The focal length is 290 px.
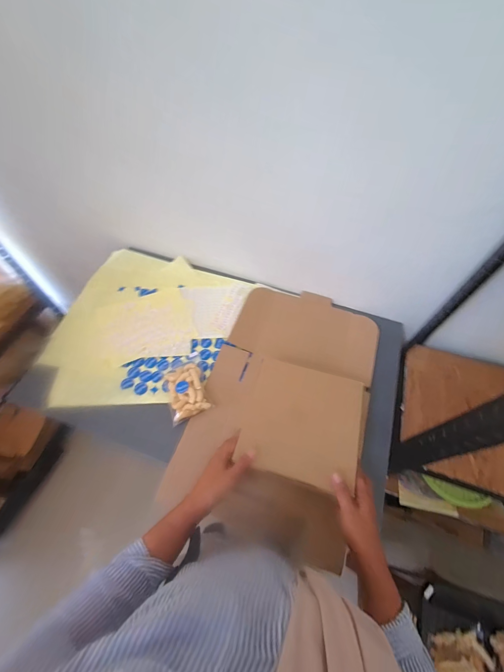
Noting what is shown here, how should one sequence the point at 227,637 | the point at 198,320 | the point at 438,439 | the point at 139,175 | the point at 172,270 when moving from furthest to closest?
the point at 139,175
the point at 172,270
the point at 198,320
the point at 438,439
the point at 227,637

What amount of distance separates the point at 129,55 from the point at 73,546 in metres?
2.073

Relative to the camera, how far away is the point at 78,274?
1481 mm

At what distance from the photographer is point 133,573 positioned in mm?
374

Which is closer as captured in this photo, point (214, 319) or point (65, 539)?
point (214, 319)

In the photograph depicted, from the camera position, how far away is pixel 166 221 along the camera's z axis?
1.548 metres

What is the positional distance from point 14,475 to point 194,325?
1.059 m

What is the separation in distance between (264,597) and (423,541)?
126.5 cm

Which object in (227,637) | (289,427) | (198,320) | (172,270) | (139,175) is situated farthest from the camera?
(139,175)

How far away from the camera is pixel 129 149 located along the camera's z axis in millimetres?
1292

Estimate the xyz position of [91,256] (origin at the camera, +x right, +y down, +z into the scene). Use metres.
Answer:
(-0.805, -0.402, 1.474)

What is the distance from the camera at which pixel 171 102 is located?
48.08 inches

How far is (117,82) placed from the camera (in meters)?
1.128

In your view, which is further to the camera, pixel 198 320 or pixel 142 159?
pixel 142 159

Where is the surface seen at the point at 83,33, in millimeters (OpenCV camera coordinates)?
(-561, -1007, 977)

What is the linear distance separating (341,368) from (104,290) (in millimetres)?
643

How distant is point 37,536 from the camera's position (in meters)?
1.284

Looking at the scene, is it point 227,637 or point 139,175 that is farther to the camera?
point 139,175

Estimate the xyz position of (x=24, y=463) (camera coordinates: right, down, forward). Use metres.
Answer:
(-0.902, 0.504, 1.160)

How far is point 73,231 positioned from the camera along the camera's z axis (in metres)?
1.372

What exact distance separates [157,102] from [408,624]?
1.654 meters

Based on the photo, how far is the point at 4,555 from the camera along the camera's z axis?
1.205 metres

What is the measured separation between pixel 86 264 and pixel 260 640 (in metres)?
1.617
